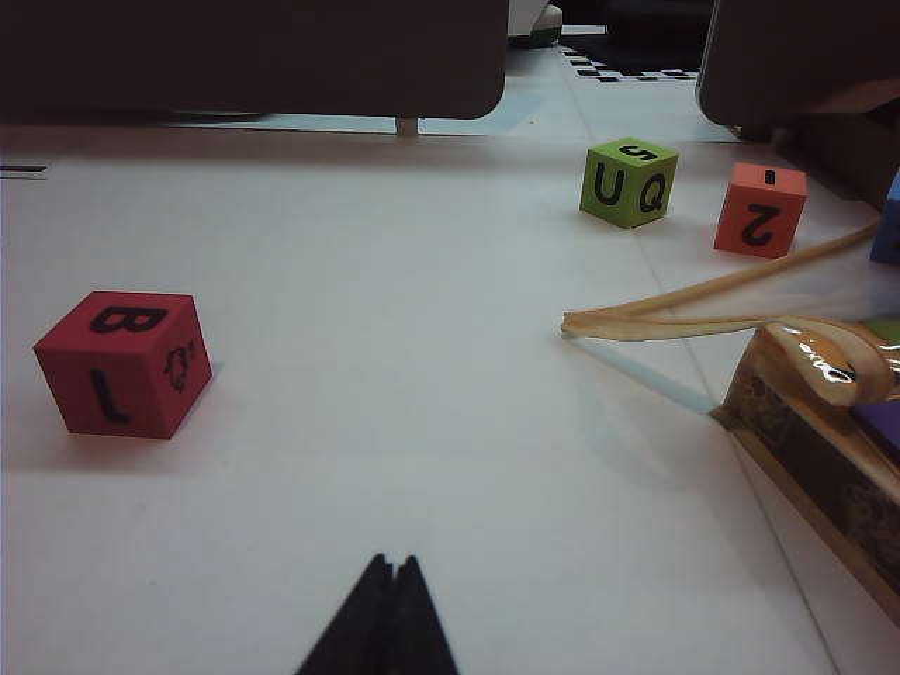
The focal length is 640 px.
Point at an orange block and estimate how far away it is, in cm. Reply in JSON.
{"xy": [767, 196], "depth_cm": 45.5}
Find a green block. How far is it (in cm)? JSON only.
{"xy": [629, 172], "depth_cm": 48.8}
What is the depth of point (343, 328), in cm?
38.5
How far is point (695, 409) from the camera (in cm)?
33.1
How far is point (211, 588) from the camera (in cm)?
24.1
